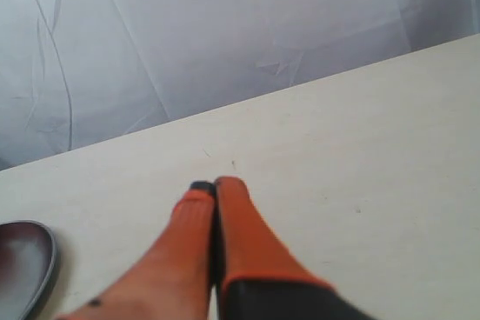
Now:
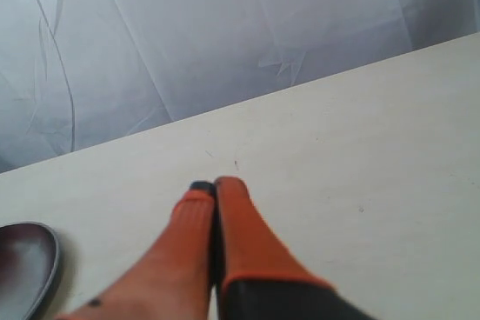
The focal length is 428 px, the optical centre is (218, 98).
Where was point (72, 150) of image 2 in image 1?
[69, 148]
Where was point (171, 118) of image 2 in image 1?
[169, 118]
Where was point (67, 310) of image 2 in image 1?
[65, 310]
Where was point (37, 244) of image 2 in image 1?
[34, 243]
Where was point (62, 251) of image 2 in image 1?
[58, 250]
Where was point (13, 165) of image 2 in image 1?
[11, 164]
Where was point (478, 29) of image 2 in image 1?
[476, 31]
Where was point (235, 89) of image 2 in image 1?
[233, 89]
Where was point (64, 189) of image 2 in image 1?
[61, 188]
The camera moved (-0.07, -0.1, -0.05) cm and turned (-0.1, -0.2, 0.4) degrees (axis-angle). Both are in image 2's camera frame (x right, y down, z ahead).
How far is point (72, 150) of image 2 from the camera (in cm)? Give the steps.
Match in image 1: (69, 148)
Lens distortion: small
Without the rotation = (69, 148) rotated by (0.1, 0.2, -0.4) degrees = (71, 148)
Parallax in y = 148 - 150 = -2 px, too small to triangulate
Depth ~ 94.8 cm
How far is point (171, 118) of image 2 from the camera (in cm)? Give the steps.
Match in image 1: (169, 118)
Lens distortion: small
Without the rotation = (169, 118) rotated by (0.1, 0.2, -0.4) degrees = (171, 118)
Parallax in x = 171 - 171 = 0 px, too small to triangulate
Depth ~ 88.1 cm
